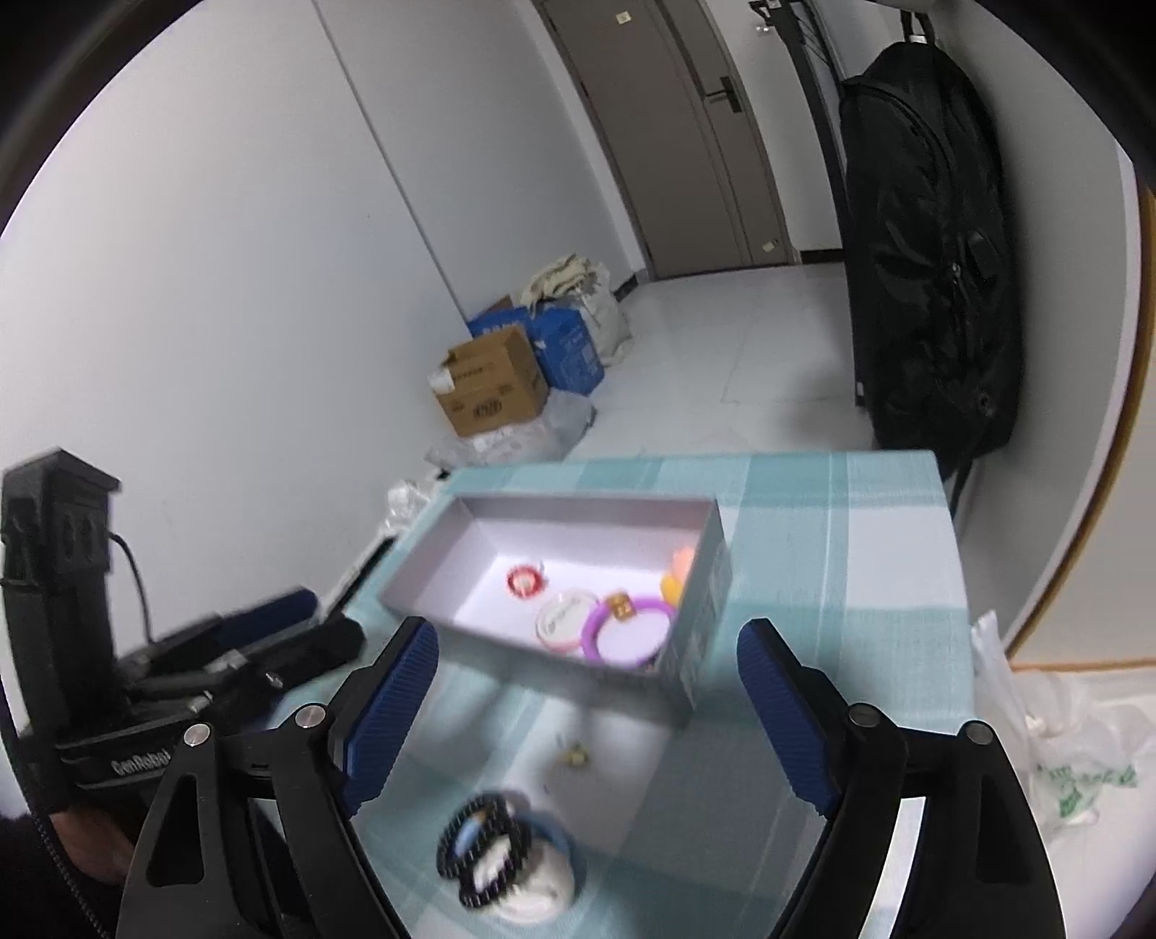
the box at (488, 386) range from camera: 1.13 m
the box at (488, 386) width (real): 0.29 m
